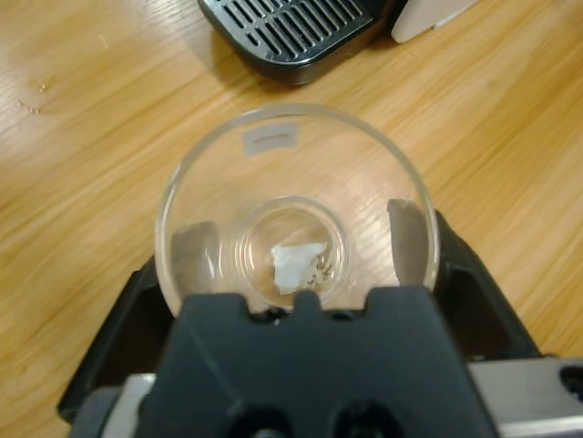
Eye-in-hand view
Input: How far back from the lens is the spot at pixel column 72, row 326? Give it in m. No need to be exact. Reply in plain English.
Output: The spot at pixel column 72, row 326 has a depth from the camera of 0.13 m.
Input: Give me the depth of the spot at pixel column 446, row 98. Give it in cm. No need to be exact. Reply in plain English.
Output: The z-distance from the camera to the spot at pixel column 446, row 98 is 18 cm.
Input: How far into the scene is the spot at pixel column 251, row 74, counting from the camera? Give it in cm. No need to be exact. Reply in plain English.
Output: Seen from the camera, the spot at pixel column 251, row 74 lies at a depth of 16 cm.
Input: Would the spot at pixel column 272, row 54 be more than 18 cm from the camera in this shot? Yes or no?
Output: no
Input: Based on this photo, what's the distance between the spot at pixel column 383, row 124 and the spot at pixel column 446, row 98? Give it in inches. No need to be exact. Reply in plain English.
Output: Taking depth into account, the spot at pixel column 383, row 124 and the spot at pixel column 446, row 98 are 2 in apart.
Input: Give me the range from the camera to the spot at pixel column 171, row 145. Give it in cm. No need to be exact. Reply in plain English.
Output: The spot at pixel column 171, row 145 lies at roughly 15 cm from the camera.
